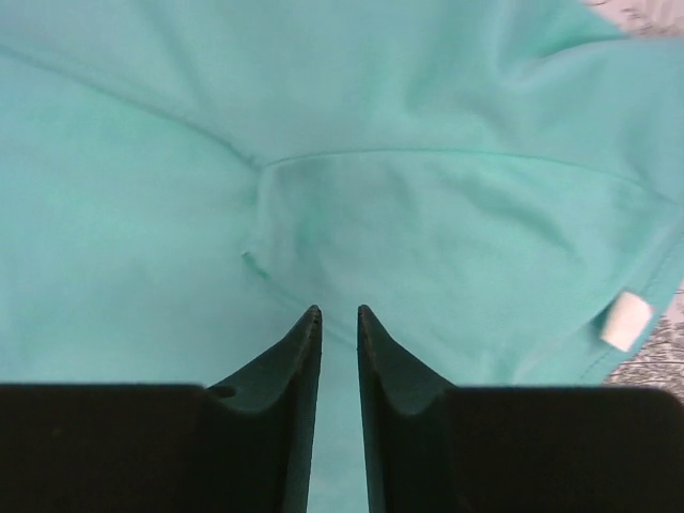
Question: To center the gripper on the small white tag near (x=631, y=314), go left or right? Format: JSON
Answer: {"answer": "right"}

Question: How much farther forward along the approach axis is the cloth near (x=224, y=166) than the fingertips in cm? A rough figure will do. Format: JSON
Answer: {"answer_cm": 7}

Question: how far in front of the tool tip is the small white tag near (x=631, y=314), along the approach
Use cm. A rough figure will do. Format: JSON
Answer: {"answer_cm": 3}

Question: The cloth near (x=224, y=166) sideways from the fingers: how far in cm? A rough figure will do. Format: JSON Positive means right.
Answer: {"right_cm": -5}

